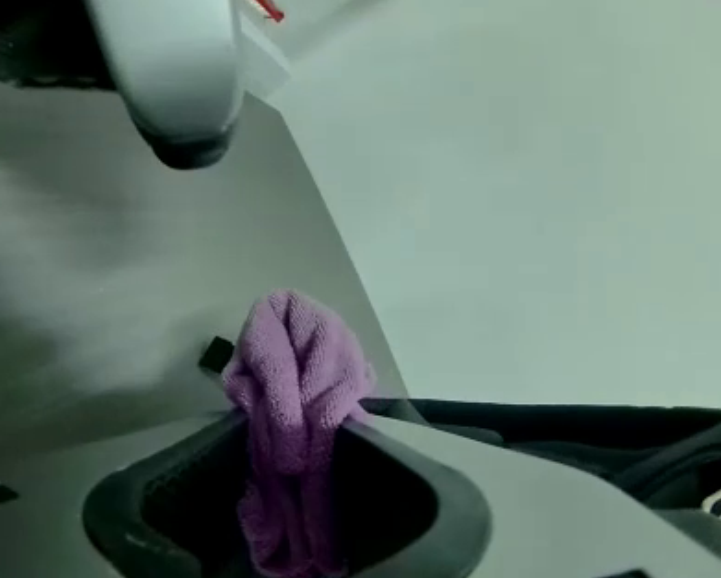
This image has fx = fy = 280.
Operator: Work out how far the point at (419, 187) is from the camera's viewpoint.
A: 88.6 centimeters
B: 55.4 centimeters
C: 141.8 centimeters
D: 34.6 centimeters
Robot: B
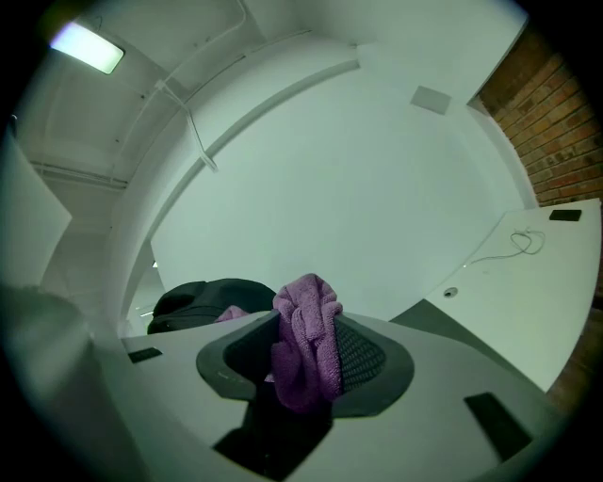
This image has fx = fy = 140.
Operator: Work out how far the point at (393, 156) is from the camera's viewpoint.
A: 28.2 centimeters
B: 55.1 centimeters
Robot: B
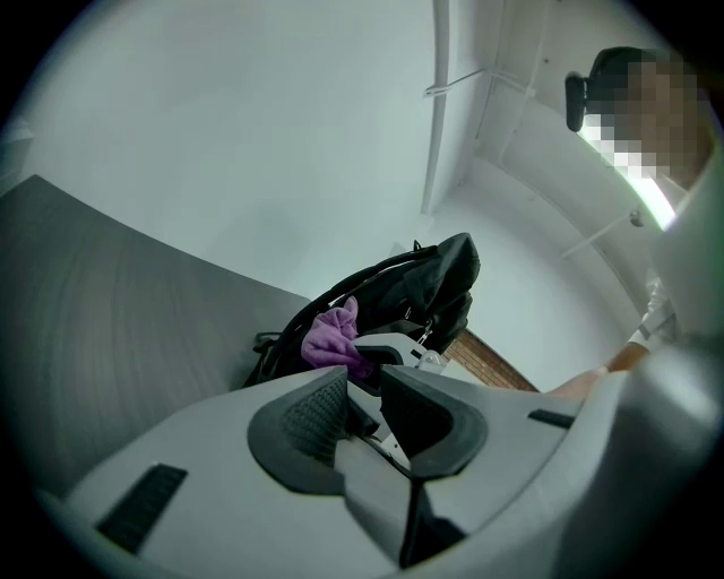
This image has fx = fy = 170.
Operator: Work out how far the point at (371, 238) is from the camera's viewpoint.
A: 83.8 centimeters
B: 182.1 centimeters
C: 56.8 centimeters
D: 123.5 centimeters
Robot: D
